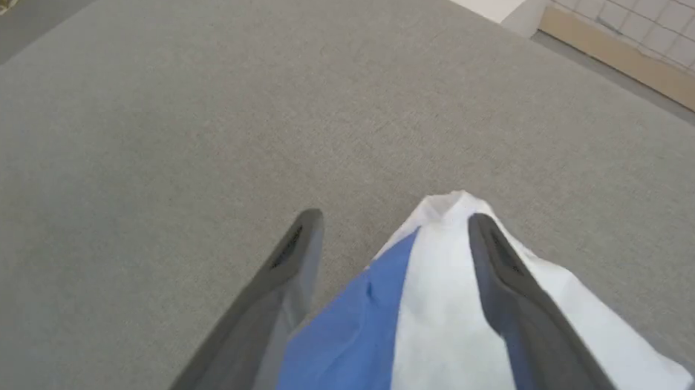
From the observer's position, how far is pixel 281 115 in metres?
0.305

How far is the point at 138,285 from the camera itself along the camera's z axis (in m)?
0.259

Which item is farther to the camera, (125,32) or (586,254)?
(125,32)

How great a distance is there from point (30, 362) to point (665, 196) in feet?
1.467

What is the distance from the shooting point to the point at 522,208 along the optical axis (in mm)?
237

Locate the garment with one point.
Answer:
(426, 336)

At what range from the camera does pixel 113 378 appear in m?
0.239

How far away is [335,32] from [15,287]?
33.0cm

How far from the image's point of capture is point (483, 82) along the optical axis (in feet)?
0.974

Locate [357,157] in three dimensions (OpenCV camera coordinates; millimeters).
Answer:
(8, -28, 273)

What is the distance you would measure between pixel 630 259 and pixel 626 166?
7.3 cm

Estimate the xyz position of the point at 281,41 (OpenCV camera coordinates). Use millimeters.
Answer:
(-63, -148, 352)

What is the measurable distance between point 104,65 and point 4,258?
0.194 meters

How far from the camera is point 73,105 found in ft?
1.152

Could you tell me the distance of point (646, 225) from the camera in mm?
222

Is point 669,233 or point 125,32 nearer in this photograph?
point 669,233

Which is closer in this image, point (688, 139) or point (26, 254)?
point (688, 139)

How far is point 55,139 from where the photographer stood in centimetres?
33.6
